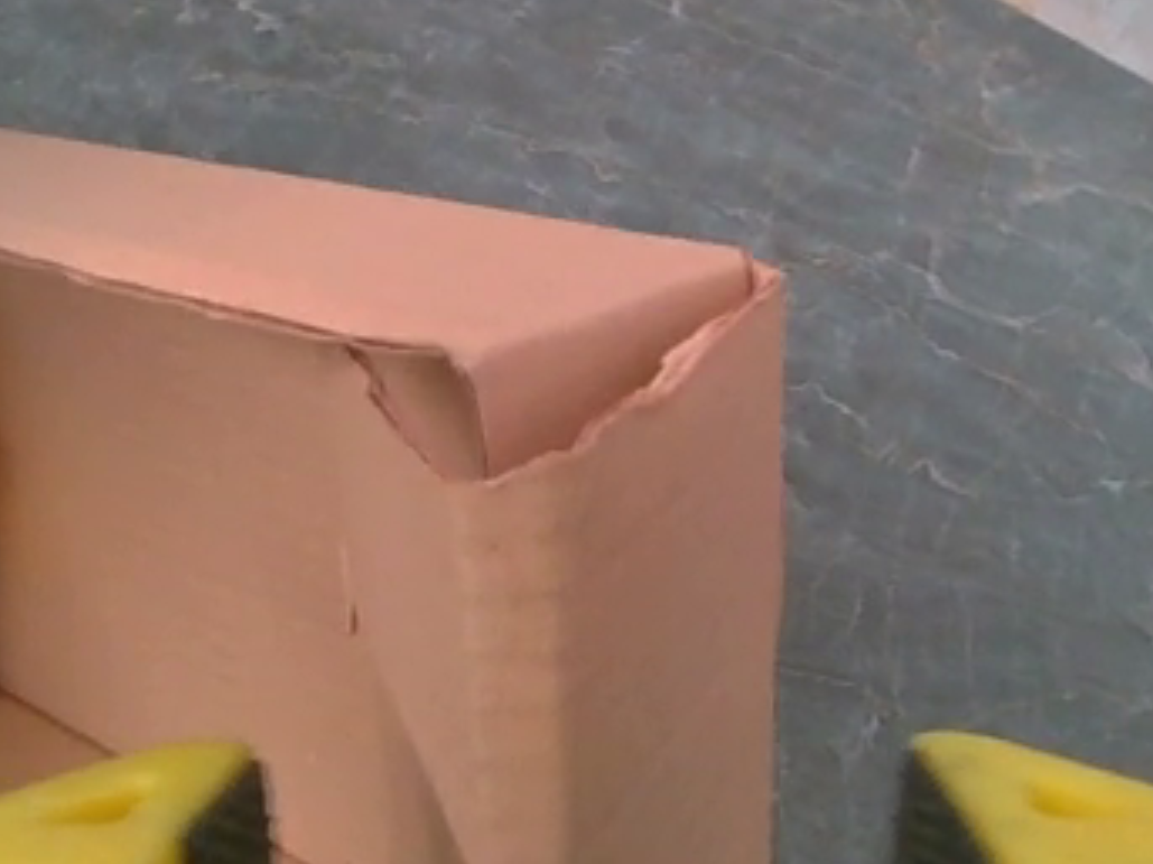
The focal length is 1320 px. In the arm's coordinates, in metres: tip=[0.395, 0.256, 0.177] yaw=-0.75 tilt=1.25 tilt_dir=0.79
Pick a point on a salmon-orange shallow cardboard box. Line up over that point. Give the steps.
Salmon-orange shallow cardboard box: pixel (166, 388)
Spot straight below the gripper: (583, 797)
Offset right in the image ≈ -0.051 m
Offset up in the image ≈ 0.072 m
Image right, in the arm's axes = (cos(yaw), sin(yaw)) = (cos(-0.75), sin(-0.75)) = (0.732, -0.682)
Image up, in the arm's axes = (-sin(yaw), cos(yaw)) = (0.682, 0.732)
Move = offset right × image right + offset up × image up = -0.051 × (0.732, -0.682) + 0.072 × (0.682, 0.732) = (0.012, 0.087) m
Goal = tip + move = (0.395, 0.256) + (0.012, 0.087) = (0.407, 0.343) m
Distance to move = √(0.012² + 0.087²) = 0.088 m
Lined up before moving (within 0.02 m)? 0.088 ≥ 0.02, so no
